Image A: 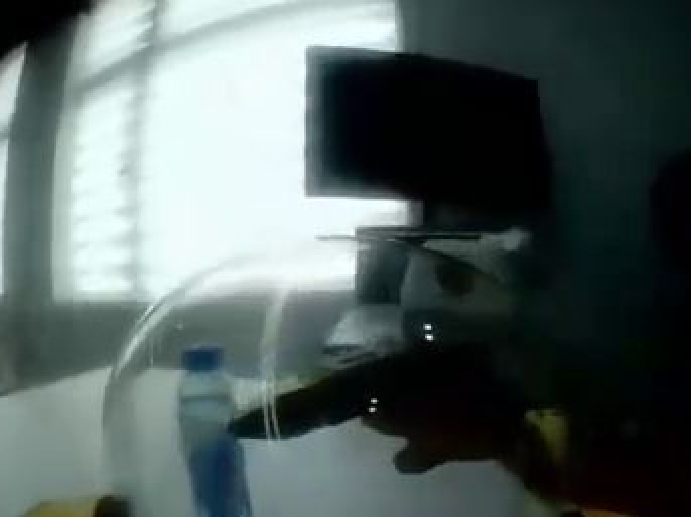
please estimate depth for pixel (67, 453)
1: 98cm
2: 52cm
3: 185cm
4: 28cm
2: 52cm
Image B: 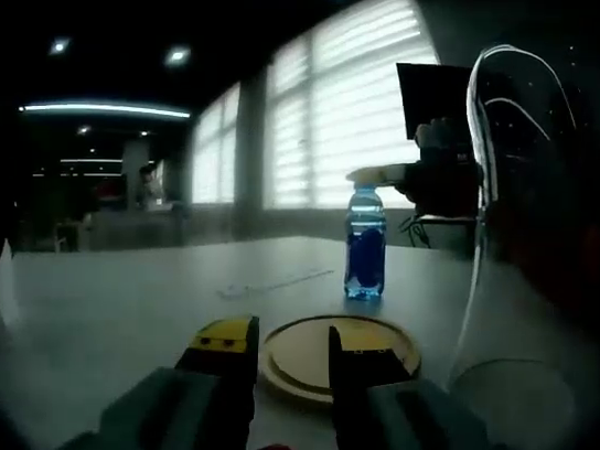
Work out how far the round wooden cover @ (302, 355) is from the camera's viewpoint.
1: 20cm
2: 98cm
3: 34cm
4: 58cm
1: 20cm
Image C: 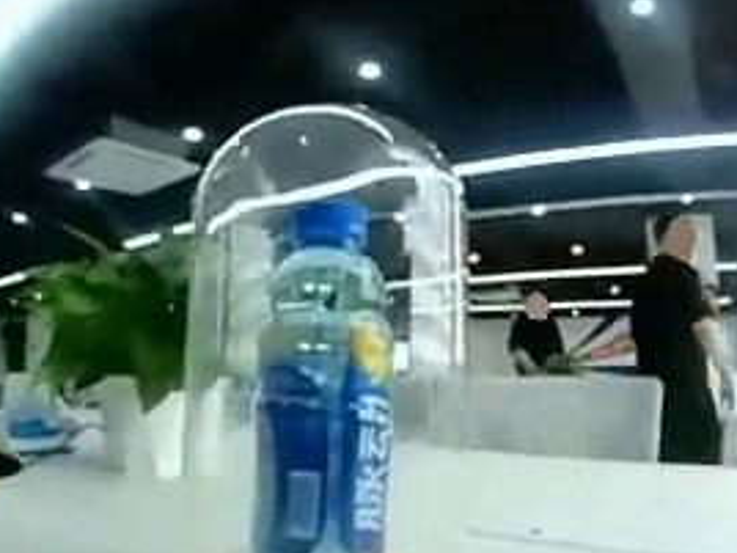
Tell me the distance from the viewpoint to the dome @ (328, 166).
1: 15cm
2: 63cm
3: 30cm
3: 30cm
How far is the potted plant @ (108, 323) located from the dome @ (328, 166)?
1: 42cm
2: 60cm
1: 42cm
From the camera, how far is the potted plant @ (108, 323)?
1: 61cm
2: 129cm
1: 61cm
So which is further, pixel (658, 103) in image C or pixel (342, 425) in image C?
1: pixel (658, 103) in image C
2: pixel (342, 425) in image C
1: pixel (658, 103) in image C
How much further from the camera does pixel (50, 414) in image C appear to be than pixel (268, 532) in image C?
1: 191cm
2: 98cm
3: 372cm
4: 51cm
4: 51cm
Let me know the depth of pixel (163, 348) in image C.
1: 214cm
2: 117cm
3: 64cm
3: 64cm
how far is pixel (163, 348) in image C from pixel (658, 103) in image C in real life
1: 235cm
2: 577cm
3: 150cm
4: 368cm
4: 368cm
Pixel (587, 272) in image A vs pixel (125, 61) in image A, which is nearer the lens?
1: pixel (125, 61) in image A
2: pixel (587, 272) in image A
2: pixel (587, 272) in image A
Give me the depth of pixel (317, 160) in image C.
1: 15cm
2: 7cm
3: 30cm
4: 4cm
3: 30cm
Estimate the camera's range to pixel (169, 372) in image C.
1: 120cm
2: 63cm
2: 63cm
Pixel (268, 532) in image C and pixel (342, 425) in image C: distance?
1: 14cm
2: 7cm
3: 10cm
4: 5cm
2: 7cm
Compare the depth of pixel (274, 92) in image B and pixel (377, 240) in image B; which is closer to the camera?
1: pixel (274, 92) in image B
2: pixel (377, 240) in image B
2: pixel (377, 240) in image B
